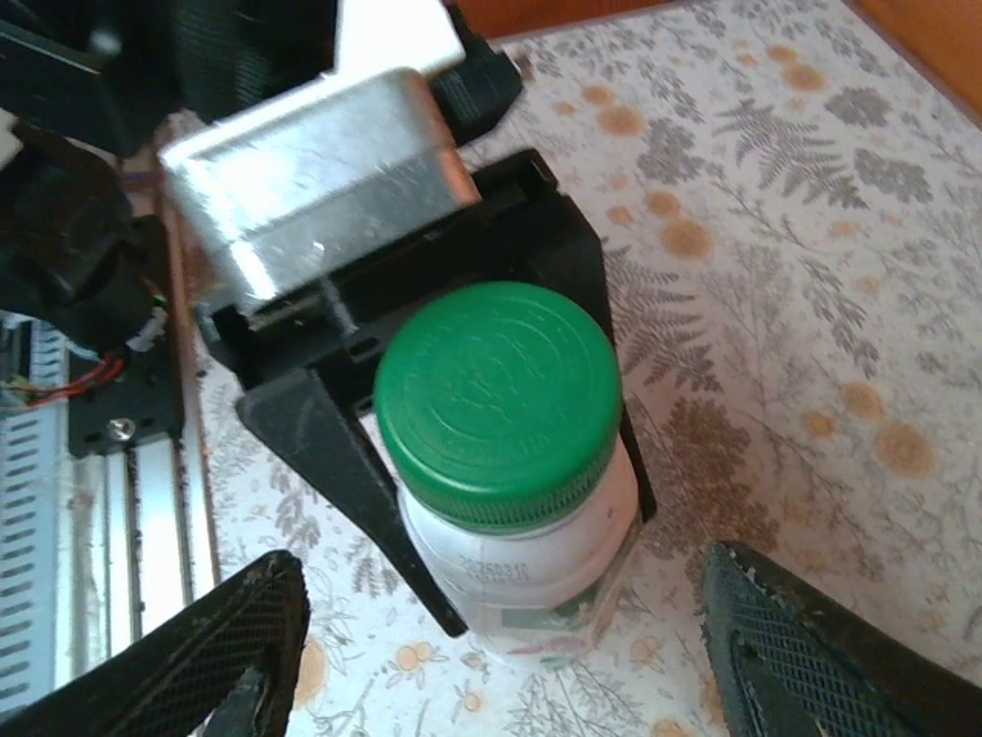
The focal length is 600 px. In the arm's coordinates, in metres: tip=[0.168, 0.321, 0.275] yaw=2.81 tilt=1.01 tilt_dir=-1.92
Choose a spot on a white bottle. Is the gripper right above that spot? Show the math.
White bottle: pixel (499, 383)
Spot straight below the gripper: (504, 595)
Error right in the image ~ -0.001 m
Error up in the image ~ 0.023 m
Image right, in the arm's axes = (cos(yaw), sin(yaw)) = (cos(2.81), sin(2.81)) = (-0.946, 0.326)
Image up, in the arm's axes = (-sin(yaw), cos(yaw)) = (-0.326, -0.946)
Move = error right * image right + error up * image up = -0.001 * (-0.946, 0.326) + 0.023 * (-0.326, -0.946) = (-0.007, -0.022) m
Goal = tip + move = (0.168, 0.321) + (-0.007, -0.022) = (0.161, 0.299) m
Length of the move = sqrt((-0.007)**2 + (-0.022)**2) = 0.023 m
Lined up (within 0.02 m)? 0.023 >= 0.02, so no
